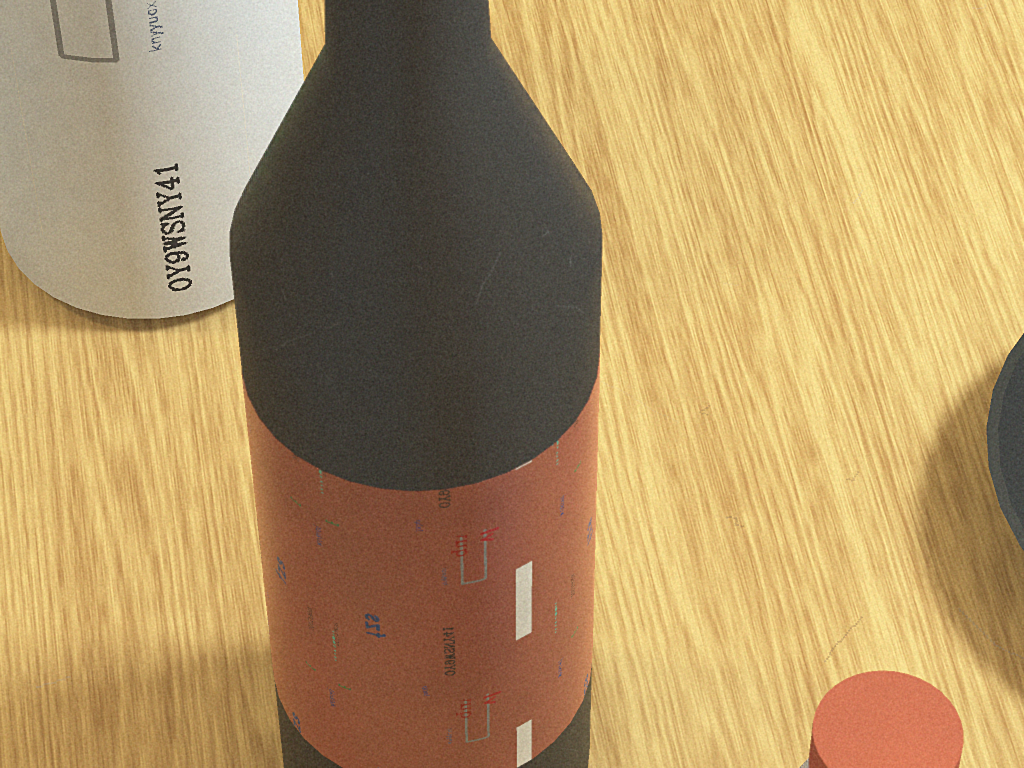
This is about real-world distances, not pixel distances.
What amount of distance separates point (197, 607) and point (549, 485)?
0.178 metres

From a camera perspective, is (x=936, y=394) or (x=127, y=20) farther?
(x=936, y=394)

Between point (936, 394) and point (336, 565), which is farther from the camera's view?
point (936, 394)

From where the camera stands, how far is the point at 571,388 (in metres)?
0.651

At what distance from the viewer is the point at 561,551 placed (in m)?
0.688

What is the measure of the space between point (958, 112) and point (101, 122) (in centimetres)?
26.4

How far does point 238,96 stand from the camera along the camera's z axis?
82.5 centimetres

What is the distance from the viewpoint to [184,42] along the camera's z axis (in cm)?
79.9

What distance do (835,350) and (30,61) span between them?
0.764ft

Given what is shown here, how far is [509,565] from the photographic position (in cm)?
67.6

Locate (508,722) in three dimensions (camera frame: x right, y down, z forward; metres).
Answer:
(-0.001, 0.077, 0.720)

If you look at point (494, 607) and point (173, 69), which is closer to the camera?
point (494, 607)

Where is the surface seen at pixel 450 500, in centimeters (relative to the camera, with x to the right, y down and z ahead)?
(-1.3, 2.4, 65.2)

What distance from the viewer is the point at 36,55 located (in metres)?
0.803

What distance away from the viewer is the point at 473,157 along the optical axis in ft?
1.985

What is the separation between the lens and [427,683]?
0.701m

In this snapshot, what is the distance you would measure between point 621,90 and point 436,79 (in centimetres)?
35.0

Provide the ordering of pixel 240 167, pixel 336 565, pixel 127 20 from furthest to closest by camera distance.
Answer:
pixel 240 167 → pixel 127 20 → pixel 336 565

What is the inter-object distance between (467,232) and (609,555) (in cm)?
23.1

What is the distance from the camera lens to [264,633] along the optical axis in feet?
2.660

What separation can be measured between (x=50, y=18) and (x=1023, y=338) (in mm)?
266

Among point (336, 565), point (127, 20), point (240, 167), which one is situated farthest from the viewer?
point (240, 167)

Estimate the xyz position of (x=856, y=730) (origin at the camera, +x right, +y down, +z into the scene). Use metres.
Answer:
(0.068, 0.069, 0.632)
